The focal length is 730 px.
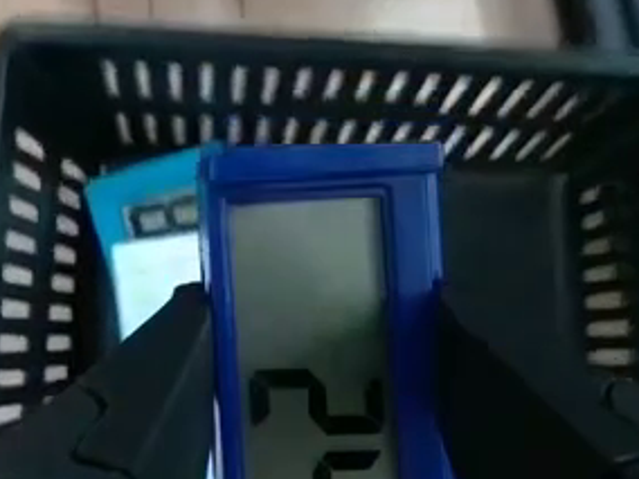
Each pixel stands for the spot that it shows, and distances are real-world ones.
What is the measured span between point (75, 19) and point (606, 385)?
17.0 cm

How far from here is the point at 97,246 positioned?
17.8 cm

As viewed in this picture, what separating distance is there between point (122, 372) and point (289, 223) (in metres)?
0.033

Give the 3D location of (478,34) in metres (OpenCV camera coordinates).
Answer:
(0.045, -0.058, 0.210)

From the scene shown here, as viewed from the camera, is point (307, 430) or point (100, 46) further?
point (100, 46)

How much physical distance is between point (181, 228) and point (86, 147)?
0.030 meters

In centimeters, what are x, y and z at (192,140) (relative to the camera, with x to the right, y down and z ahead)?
(-3.2, -2.5, 18.1)

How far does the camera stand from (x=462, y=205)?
7.89 inches

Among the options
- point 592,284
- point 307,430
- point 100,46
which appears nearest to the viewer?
point 307,430

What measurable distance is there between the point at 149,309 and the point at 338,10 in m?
0.102

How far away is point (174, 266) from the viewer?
0.531ft

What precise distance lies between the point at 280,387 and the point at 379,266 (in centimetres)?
2.1

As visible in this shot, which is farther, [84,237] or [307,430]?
[84,237]

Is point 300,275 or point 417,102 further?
point 417,102

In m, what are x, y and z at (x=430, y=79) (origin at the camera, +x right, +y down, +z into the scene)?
(0.024, -0.034, 0.159)

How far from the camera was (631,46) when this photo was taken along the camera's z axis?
0.195 m

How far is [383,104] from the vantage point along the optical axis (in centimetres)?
16.7

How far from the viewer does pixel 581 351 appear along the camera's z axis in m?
0.199

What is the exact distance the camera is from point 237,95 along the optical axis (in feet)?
0.530

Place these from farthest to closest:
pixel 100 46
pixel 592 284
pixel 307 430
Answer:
pixel 592 284 > pixel 100 46 > pixel 307 430

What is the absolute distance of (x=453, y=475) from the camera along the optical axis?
0.103m

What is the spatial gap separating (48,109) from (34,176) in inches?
0.58

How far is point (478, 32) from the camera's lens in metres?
0.210
